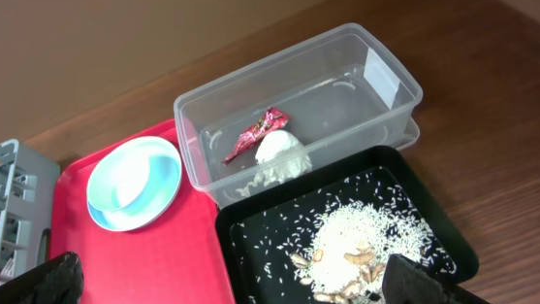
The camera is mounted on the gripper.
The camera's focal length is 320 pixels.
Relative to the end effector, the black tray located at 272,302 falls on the right.
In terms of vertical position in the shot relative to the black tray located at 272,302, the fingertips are further up.
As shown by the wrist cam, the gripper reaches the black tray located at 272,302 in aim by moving down.
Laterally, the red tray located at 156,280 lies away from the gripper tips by 0.113 meters to the left.
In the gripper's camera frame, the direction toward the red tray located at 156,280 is down.
